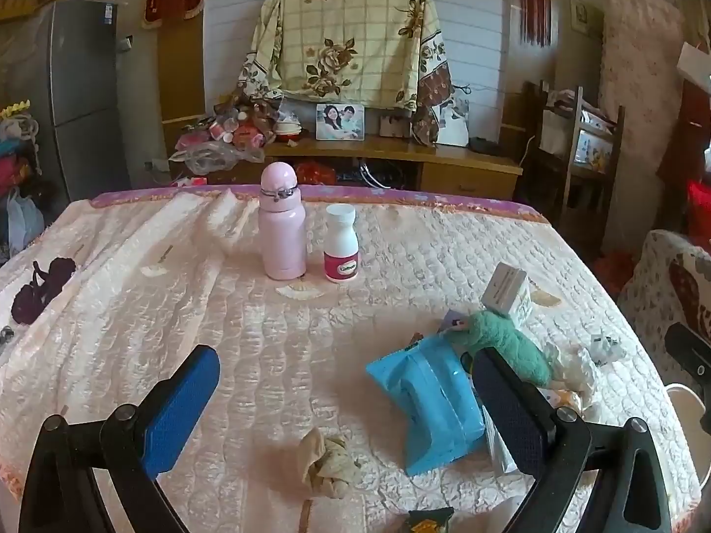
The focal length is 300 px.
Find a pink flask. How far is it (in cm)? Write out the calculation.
Pixel: (281, 226)
Edge pixels: (258, 222), (304, 220)
Size in pixels = √((304 − 258)² + (222 − 220)²) = 46 px
Real size ≈ 6.2 cm
Depth = focal length × real size ÷ size in pixels = 300 × 6.2 ÷ 46 = 40.4 cm
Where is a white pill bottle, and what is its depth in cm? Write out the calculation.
Pixel: (341, 243)
Edge pixels: (341, 204), (341, 281)
Size in pixels = 281 − 204 = 77 px
Real size ≈ 10.7 cm
Depth = focal length × real size ÷ size in pixels = 300 × 10.7 ÷ 77 = 41.7 cm
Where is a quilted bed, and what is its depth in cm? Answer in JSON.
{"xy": [251, 329], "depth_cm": 35.0}
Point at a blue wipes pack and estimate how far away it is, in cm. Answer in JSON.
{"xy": [429, 413], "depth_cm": 22.7}
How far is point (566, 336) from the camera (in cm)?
33.8
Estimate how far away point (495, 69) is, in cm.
127.5
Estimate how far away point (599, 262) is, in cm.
108.7
